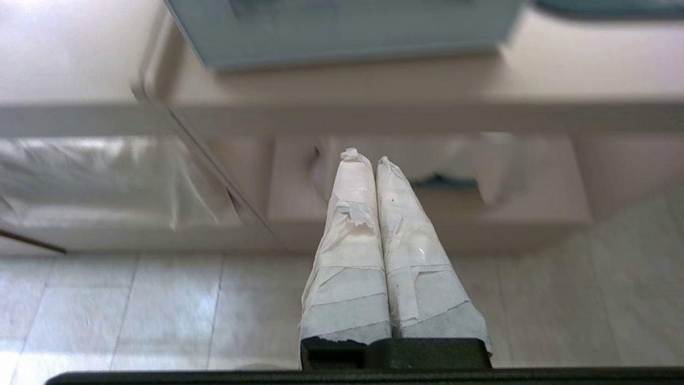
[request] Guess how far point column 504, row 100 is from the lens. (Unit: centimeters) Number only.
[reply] 41.5
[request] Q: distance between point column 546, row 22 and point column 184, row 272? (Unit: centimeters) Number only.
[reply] 128.8
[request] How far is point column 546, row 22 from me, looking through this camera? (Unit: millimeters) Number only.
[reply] 452
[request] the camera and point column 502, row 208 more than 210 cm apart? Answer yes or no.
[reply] no
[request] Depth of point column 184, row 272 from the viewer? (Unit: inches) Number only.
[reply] 49.9
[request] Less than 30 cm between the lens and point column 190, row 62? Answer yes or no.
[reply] no
